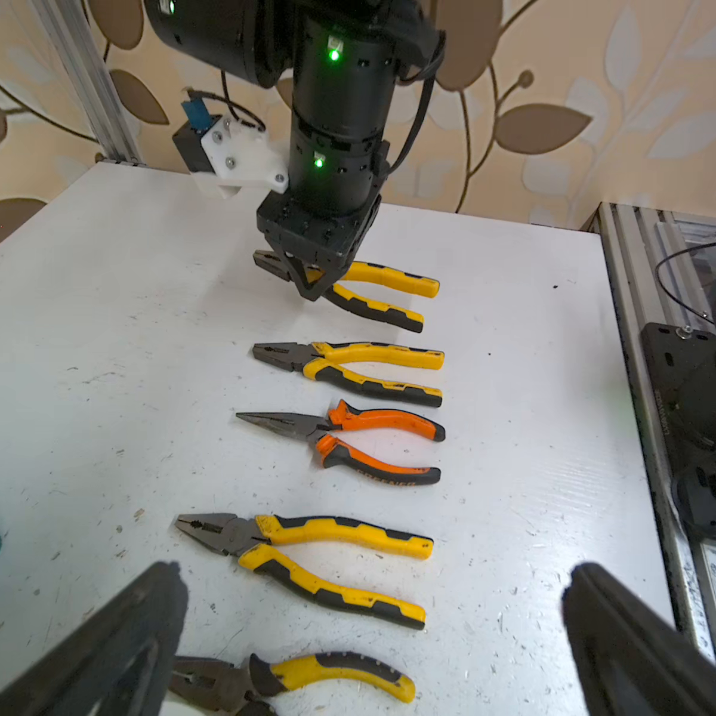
Does the pliers at (241, 538) lie left or right of the jaws? -> left
If the hand keeps moving straight where it points, how far until the fingertips are level with the pliers at (241, 538) (m)? No need to be exact. -> 0.12
